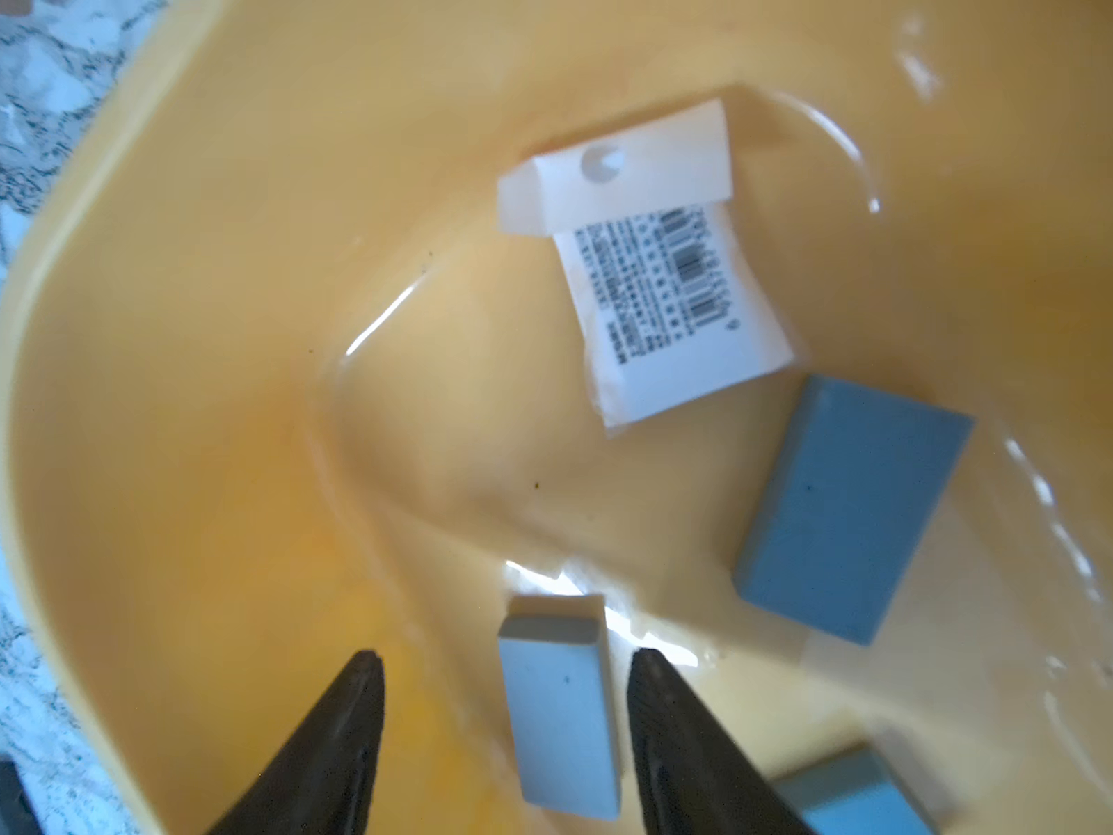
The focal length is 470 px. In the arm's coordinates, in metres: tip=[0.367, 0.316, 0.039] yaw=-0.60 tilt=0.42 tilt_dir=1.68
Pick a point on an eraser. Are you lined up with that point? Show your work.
Eraser: at (561, 711)
Spot straight below the gripper: (517, 629)
Error right in the picture ≈ 0.012 m
Error up in the picture ≈ -0.017 m
Picture right, in the arm's axes = (cos(yaw), sin(yaw)) = (cos(-0.60), sin(-0.60)) = (0.825, -0.565)
Picture up, in the arm's axes = (-sin(yaw), cos(yaw)) = (0.565, 0.825)
Move = error right × picture right + error up × picture up = 0.012 × (0.825, -0.565) + (-0.017) × (0.565, 0.825) = (0.000, -0.021) m
Target = tip + move = (0.367, 0.316) + (0.000, -0.021) = (0.367, 0.295) m
Distance to move = √(0.000² + (-0.021)²) = 0.021 m
Lined up (within 0.02 m)? 0.021 ≥ 0.02, so no
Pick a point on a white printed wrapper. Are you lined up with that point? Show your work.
White printed wrapper: at (669, 304)
Spot straight below the gripper: (517, 629)
Error right in the picture ≈ 0.030 m
Error up in the picture ≈ 0.070 m
Picture right, in the arm's axes = (cos(yaw), sin(yaw)) = (cos(-0.60), sin(-0.60)) = (0.825, -0.565)
Picture up, in the arm's axes = (-sin(yaw), cos(yaw)) = (0.565, 0.825)
Move = error right × picture right + error up × picture up = 0.030 × (0.825, -0.565) + 0.070 × (0.565, 0.825) = (0.064, 0.041) m
Target = tip + move = (0.367, 0.316) + (0.064, 0.041) = (0.431, 0.357) m
Distance to move = √(0.064² + 0.041²) = 0.076 m
Lined up (within 0.02 m)? 0.076 ≥ 0.02, so no
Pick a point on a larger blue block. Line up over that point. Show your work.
Larger blue block: at (850, 506)
Spot straight below the gripper: (517, 629)
Error right in the picture ≈ 0.063 m
Error up in the picture ≈ 0.037 m
Picture right, in the arm's axes = (cos(yaw), sin(yaw)) = (cos(-0.60), sin(-0.60)) = (0.825, -0.565)
Picture up, in the arm's axes = (-sin(yaw), cos(yaw)) = (0.565, 0.825)
Move = error right × picture right + error up × picture up = 0.063 × (0.825, -0.565) + 0.037 × (0.565, 0.825) = (0.073, -0.005) m
Target = tip + move = (0.367, 0.316) + (0.073, -0.005) = (0.440, 0.311) m
Distance to move = √(0.073² + (-0.005)²) = 0.073 m
Lined up before moving (within 0.02 m)? 0.073 ≥ 0.02, so no
